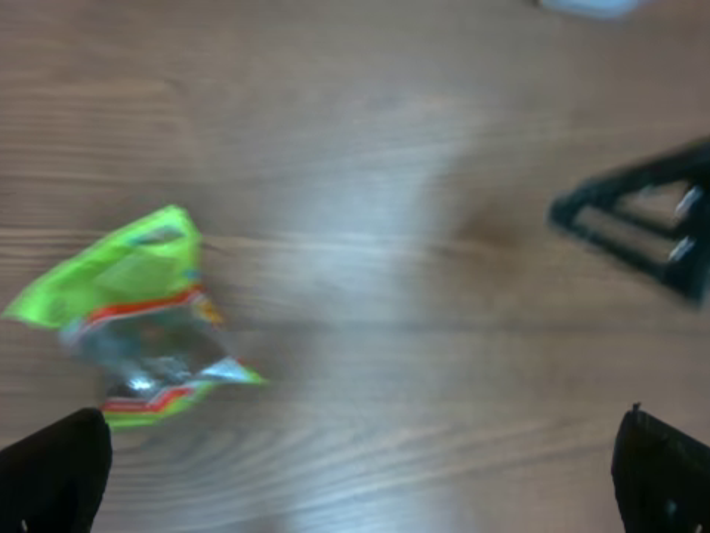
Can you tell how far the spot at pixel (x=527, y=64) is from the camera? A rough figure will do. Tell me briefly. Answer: Its depth is about 43 cm.
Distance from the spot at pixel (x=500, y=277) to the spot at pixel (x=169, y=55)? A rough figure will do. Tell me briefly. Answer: It comes to 33 cm.
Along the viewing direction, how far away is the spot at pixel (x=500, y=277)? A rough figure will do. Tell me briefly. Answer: The depth is 43 cm.
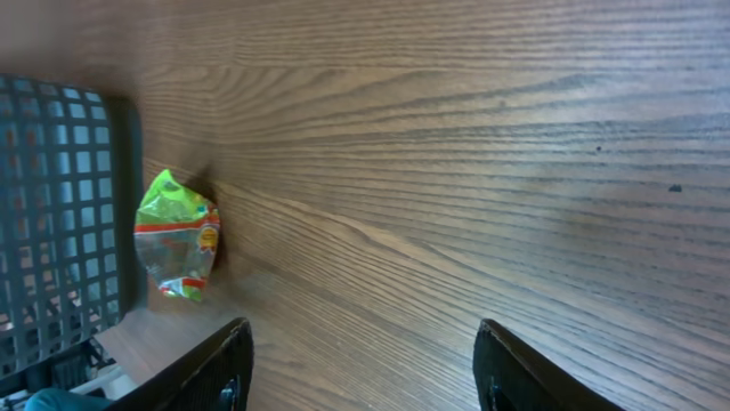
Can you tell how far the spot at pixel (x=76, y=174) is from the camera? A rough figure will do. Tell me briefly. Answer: Its depth is about 45 cm.
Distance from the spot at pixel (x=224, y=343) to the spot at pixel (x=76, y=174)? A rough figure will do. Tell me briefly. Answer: It comes to 50 cm.
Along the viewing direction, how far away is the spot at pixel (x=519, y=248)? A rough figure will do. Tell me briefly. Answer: The depth is 23 cm.
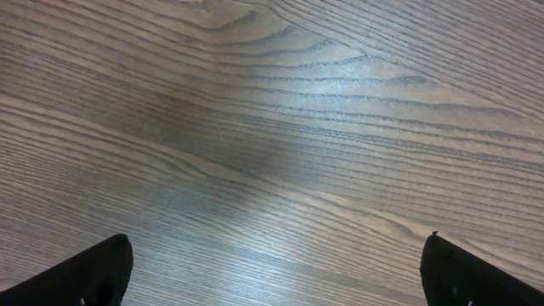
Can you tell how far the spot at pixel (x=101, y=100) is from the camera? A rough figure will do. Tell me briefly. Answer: Its depth is about 22 cm.
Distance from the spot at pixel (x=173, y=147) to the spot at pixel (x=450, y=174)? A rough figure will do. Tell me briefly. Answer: It comes to 24 cm.
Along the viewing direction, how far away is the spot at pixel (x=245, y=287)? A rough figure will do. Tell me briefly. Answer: The depth is 26 cm.
